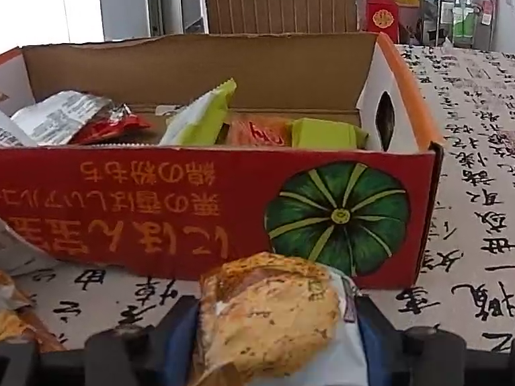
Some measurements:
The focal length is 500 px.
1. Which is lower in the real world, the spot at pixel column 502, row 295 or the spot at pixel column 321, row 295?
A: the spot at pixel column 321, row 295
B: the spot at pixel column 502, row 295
B
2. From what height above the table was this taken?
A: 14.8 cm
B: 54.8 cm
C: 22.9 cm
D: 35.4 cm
A
